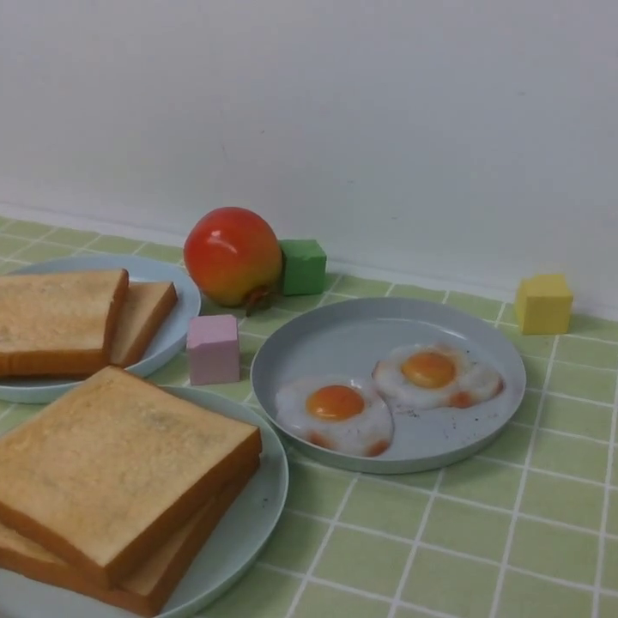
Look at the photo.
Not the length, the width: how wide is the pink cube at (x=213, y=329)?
3.5 cm
